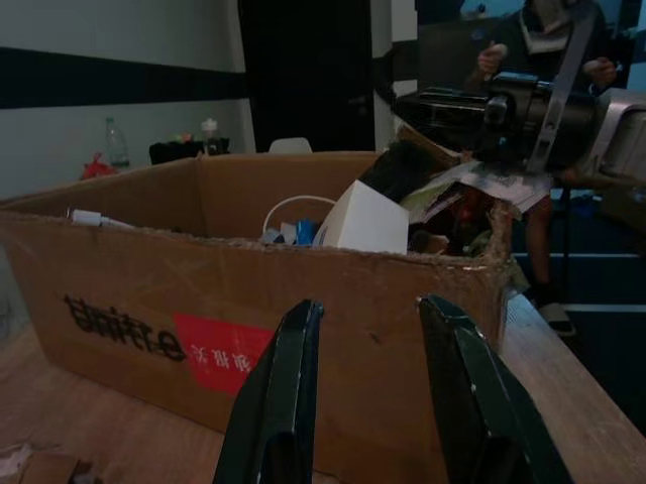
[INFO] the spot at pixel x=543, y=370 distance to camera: 39.3 centimetres.
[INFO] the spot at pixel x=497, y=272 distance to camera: 18.5 centimetres.
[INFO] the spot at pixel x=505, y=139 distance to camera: 29.0 centimetres.
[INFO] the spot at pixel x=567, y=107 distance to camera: 27.1 centimetres.
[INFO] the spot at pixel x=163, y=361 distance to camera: 31.4 centimetres.
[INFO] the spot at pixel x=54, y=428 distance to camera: 35.0 centimetres.
